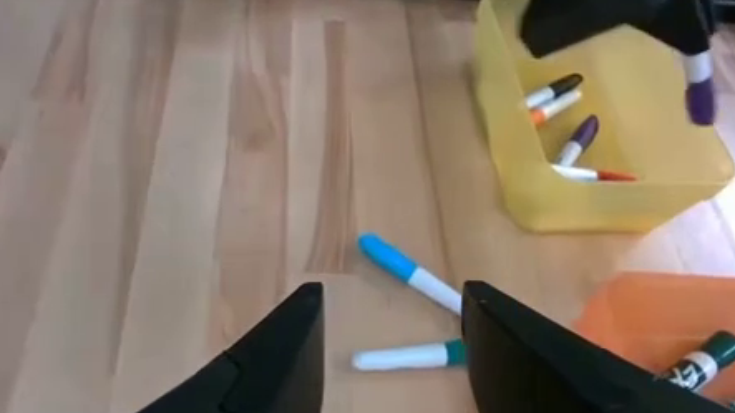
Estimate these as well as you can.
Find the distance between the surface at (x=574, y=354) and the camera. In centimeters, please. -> 7.5 centimeters
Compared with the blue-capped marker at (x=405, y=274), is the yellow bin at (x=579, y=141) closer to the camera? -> no
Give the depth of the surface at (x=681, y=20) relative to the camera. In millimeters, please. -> 275 millimeters
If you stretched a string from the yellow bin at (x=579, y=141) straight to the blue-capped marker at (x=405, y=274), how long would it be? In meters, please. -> 0.179 meters
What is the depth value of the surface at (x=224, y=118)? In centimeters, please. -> 37.4 centimeters
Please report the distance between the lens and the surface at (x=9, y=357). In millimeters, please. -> 264 millimeters
